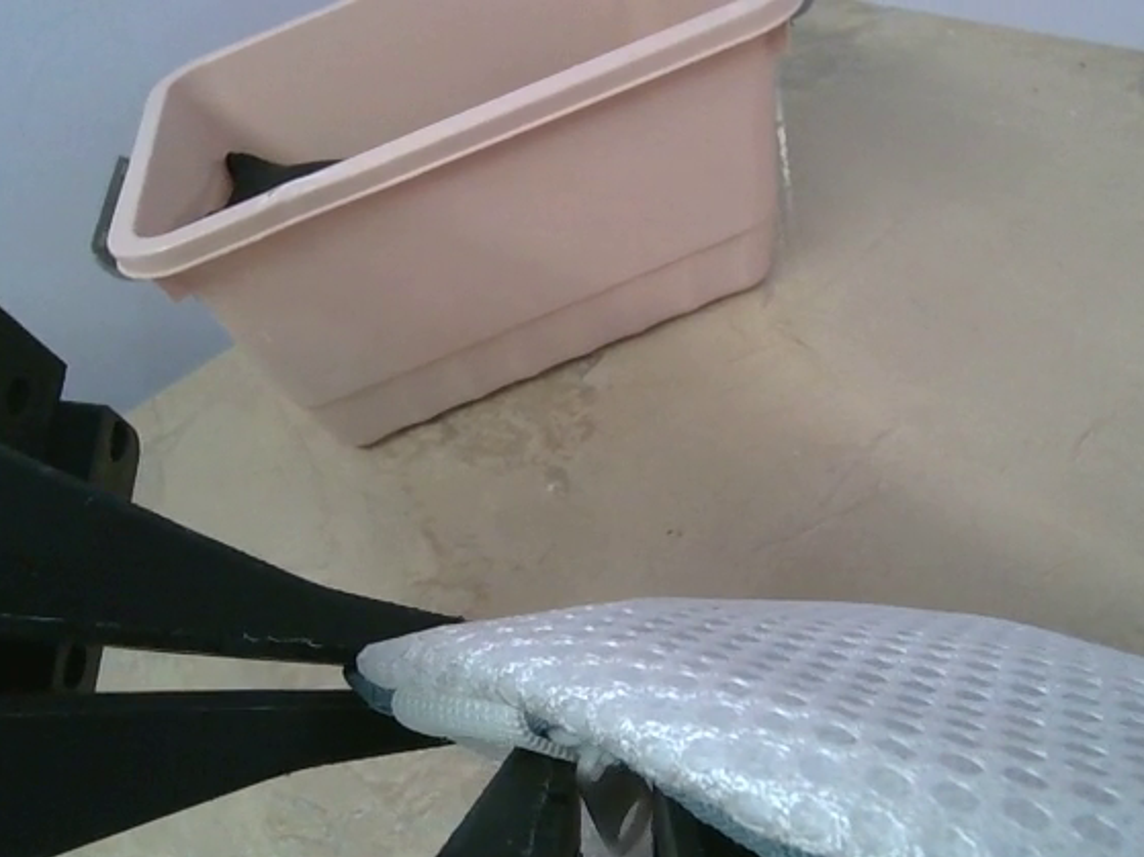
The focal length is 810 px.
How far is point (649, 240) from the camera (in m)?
0.363
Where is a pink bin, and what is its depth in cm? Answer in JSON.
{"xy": [555, 183], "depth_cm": 32.4}
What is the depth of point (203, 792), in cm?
9.6
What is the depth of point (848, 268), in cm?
41.1
